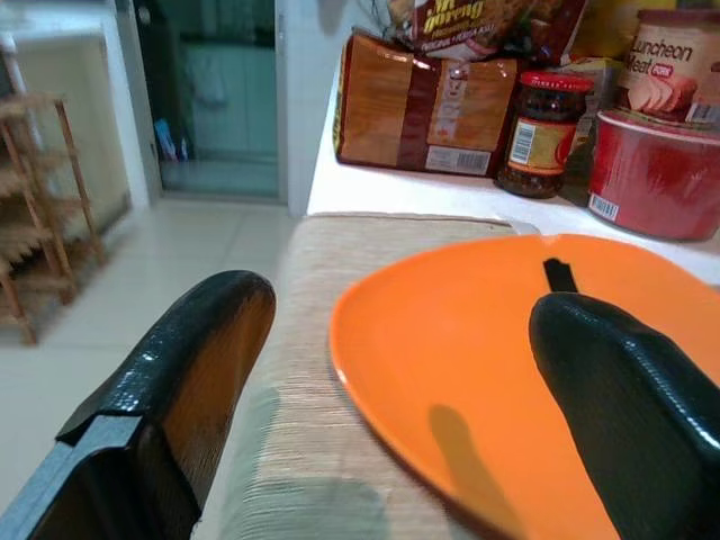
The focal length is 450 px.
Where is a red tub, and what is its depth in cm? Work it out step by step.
Location: (656, 173)
Opposite edges: (651, 234), (664, 127)
Apparent size = √((664 − 651)² + (234 − 127)²) = 108 px
True size ≈ 8.6 cm
Distance = focal length × true size ÷ apparent size = 450 × 8.6 ÷ 108 = 35.8 cm
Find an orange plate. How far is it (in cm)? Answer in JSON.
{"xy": [433, 360], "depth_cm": 21.2}
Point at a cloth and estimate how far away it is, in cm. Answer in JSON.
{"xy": [311, 473], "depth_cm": 16.2}
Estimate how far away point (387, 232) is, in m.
0.34
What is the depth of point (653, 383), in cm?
6.6
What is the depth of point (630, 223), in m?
0.38
